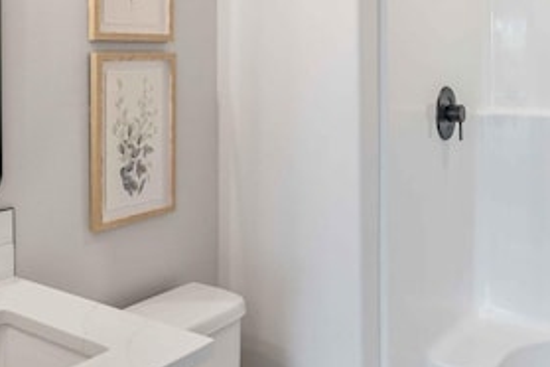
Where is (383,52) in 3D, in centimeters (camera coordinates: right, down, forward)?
(28, -34, 191)

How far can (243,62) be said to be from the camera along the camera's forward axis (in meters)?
2.03

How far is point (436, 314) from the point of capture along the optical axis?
2293 mm

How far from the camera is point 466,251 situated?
8.31 ft

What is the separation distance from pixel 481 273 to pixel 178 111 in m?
1.29

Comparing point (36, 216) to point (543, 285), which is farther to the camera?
point (543, 285)

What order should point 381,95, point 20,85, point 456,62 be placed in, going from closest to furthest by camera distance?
point 20,85
point 381,95
point 456,62

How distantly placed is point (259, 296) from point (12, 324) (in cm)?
87

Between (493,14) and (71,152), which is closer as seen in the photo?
(71,152)

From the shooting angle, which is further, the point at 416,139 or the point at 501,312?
the point at 501,312

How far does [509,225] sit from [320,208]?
95 centimetres

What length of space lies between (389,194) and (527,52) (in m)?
0.94

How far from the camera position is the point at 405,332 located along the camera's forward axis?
207cm

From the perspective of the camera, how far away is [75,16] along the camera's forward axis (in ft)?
5.34

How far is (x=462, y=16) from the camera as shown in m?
2.40

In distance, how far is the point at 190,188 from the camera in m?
2.03

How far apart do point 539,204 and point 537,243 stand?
0.44ft

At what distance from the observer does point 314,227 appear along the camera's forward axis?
6.39 ft

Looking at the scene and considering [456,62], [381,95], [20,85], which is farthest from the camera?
[456,62]

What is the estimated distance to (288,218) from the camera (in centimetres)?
199

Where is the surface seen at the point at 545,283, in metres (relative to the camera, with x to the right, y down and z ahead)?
(0.89, 0.33, 2.53)

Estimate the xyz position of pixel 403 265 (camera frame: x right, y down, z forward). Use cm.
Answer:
(35, 22, 205)

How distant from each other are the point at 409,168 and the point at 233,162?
1.61 feet
